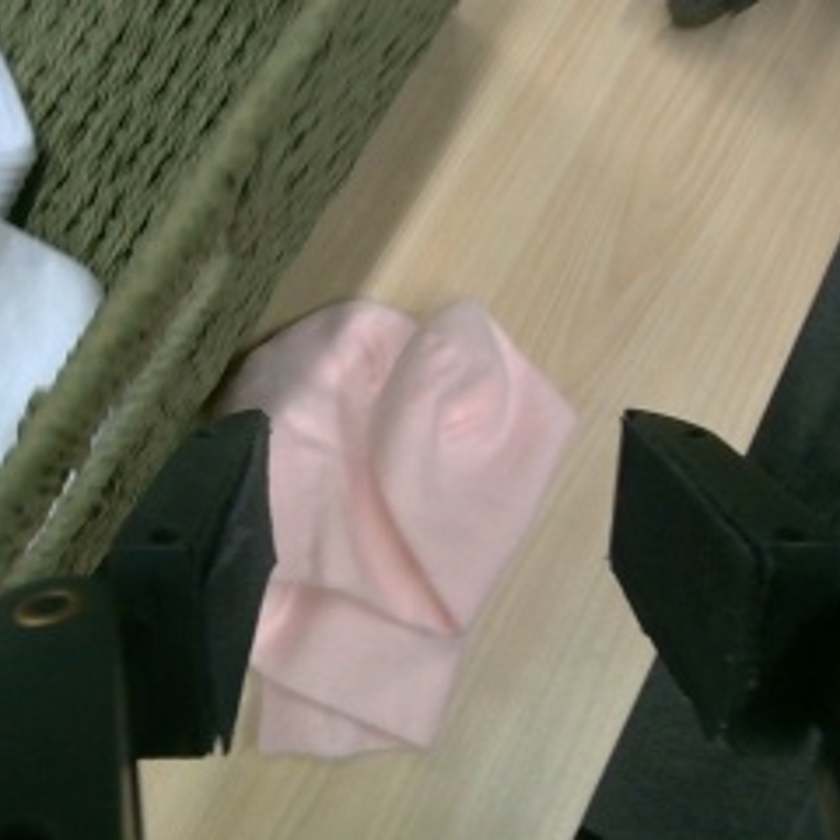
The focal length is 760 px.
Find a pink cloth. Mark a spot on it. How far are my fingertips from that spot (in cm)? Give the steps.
Where the fingertips would meet: pixel (436, 470), depth ≈ 11.4 cm
Pink cloth: pixel (400, 509), depth ≈ 21.5 cm
Forward = object depth − fingertip depth = 21.5 − 11.4 = 10.1 cm
Right of the fingertips ≈ -0.1 cm
Down from the fingertips ≈ 1.8 cm
Straight-line distance = √(forward² + right² + down²) = √(10.1² + (-0.1)² + 1.8²) = 10.3 cm
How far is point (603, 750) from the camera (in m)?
0.246
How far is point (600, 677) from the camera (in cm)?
24.9
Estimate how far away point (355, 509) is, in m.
0.217
